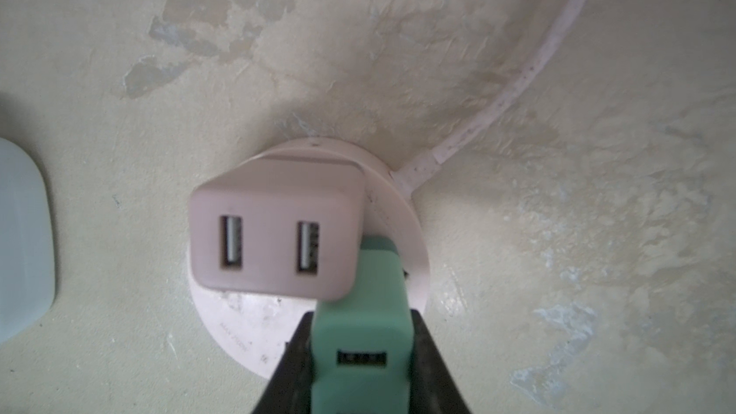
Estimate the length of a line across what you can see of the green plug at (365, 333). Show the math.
Real size: about 2.4 cm
Edge pixels: (311, 333), (413, 333)
Size in the image = 413 - 311 = 102 px
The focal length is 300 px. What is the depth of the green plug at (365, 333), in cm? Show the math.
Depth = focal length * real size / size in the image = 300 * 2.4 / 102 = 7.1 cm
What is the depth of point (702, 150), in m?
0.132
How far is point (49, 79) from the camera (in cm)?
14.1
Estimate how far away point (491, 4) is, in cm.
12.5
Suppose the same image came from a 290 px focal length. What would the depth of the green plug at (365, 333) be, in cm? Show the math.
Depth = focal length * real size / size in the image = 290 * 2.4 / 102 = 6.8 cm
